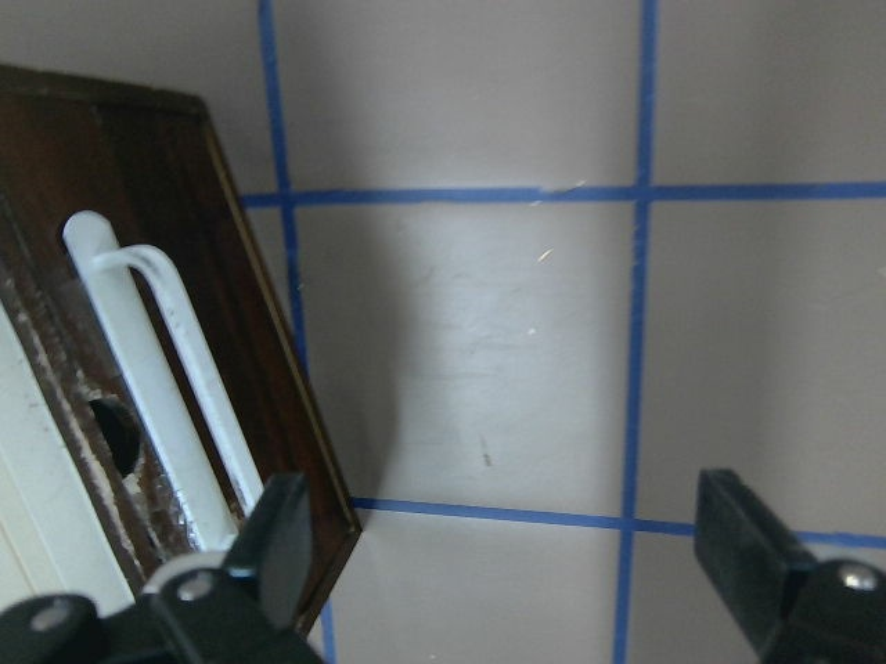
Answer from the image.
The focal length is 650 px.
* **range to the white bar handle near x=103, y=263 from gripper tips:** 232 millimeters.
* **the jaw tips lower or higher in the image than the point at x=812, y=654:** Higher.
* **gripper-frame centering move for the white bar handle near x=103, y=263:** Left by 176 millimeters, up by 39 millimeters.
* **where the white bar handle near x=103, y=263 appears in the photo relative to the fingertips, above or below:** Above.
